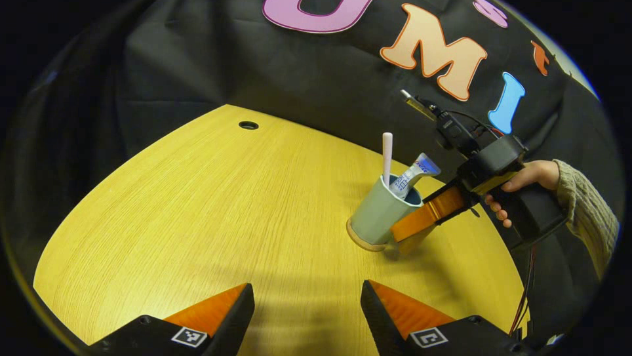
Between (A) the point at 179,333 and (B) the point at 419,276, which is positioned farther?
(B) the point at 419,276

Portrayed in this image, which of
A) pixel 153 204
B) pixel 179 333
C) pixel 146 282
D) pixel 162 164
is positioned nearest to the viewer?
pixel 179 333

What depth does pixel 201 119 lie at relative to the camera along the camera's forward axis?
477 mm

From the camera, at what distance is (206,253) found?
210mm

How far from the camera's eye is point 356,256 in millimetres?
297

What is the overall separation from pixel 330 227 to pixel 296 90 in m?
0.418

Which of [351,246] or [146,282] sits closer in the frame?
[146,282]

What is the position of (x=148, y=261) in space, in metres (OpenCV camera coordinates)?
(-0.191, 0.101, 0.163)

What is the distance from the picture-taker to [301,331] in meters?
0.169

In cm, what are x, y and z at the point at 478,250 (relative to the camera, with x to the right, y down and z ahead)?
(47.9, 22.1, 44.1)

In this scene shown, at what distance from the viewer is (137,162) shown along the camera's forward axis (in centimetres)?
27.6

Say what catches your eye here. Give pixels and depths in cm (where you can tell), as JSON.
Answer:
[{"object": "pink toothbrush", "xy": [387, 150]}, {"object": "toothpaste tube", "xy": [417, 173], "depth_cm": 25.2}, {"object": "grey-green cup", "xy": [379, 212], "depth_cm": 27.8}, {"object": "round yellow wooden table", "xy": [185, 222], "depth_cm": 23.3}, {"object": "tan coaster", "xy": [364, 240], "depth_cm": 31.2}]

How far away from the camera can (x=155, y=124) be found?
0.496 meters

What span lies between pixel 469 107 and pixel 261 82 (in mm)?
618

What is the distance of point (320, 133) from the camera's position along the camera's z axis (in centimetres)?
62.7

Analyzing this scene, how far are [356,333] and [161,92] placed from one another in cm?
76.0

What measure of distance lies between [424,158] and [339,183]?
225 millimetres

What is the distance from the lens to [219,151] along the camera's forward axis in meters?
0.394
